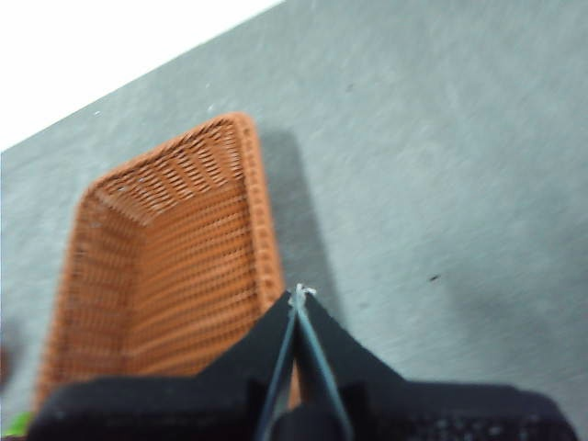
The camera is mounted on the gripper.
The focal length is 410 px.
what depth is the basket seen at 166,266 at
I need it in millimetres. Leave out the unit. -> 376
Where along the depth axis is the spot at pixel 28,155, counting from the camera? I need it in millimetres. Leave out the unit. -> 665
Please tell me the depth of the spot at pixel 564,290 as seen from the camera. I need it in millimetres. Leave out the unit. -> 252
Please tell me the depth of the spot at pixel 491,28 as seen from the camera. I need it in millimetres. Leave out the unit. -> 412
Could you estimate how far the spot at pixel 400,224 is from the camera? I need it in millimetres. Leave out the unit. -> 323
